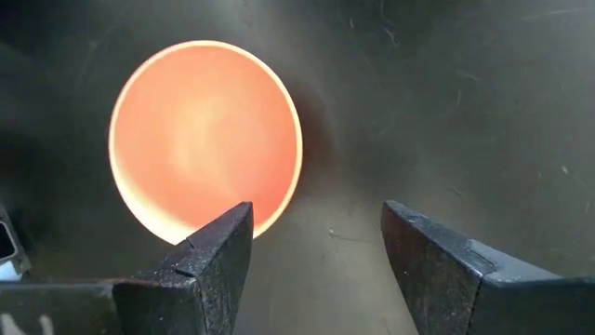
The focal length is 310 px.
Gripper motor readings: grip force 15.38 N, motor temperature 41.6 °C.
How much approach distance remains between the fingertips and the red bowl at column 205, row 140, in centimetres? The red bowl at column 205, row 140: 18.0 centimeters.
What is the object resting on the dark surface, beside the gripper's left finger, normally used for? It is normally used for holding or serving food.
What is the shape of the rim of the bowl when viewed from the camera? Approximately circular.
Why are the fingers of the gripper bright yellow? They are not yellow; they are black.
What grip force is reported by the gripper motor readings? 15.38 N.
